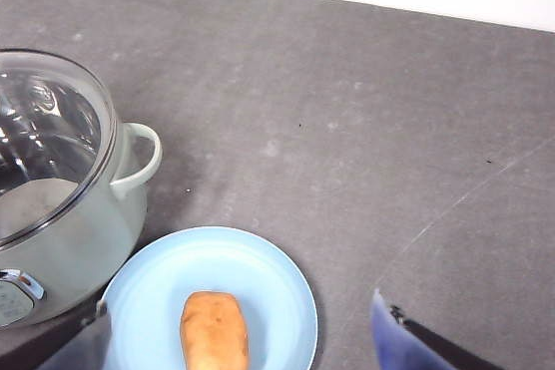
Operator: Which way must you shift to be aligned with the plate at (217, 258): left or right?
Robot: Left.
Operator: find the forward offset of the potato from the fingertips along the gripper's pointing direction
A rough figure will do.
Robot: 0.20 m.
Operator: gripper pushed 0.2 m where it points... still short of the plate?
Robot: Yes.
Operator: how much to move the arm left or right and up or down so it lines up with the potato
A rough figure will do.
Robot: 0.03 m left, then 0.13 m down.
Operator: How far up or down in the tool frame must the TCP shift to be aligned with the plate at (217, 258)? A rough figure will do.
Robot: 0.12 m down.
